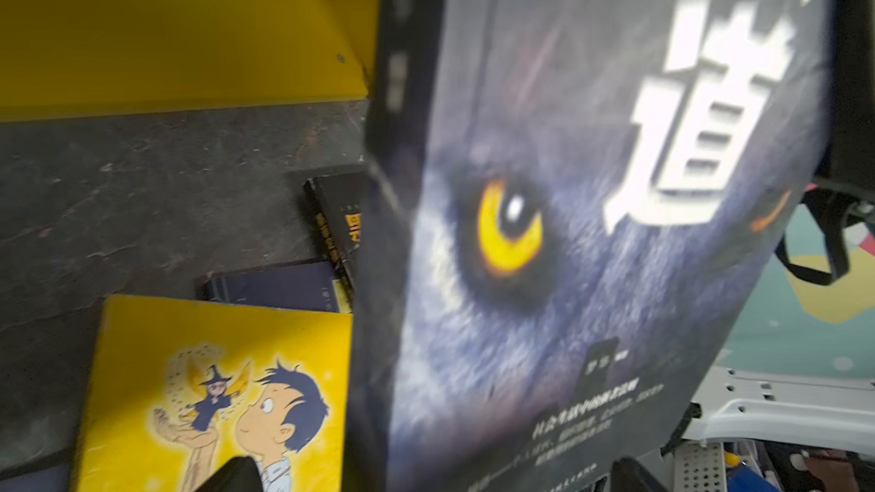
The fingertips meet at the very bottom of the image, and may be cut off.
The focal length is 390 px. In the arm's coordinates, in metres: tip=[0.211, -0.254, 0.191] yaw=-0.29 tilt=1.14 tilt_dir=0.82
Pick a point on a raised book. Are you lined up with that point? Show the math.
Raised book: pixel (562, 282)
Going straight down, the gripper lands at: (428, 483)
Error right in the picture ~ -0.004 m
Error up in the picture ~ 0.033 m
Picture right, in the arm's axes = (cos(yaw), sin(yaw)) = (cos(-0.29), sin(-0.29)) = (0.958, -0.286)
Picture up, in the arm's axes = (-sin(yaw), cos(yaw)) = (0.286, 0.958)
Move = error right * picture right + error up * picture up = -0.004 * (0.958, -0.286) + 0.033 * (0.286, 0.958) = (0.006, 0.033) m
Target = tip + move = (0.211, -0.254) + (0.006, 0.033) = (0.217, -0.221) m
Distance to move = sqrt(0.006**2 + 0.033**2) = 0.034 m
Lined up (within 0.02 m)? 0.034 >= 0.02, so no
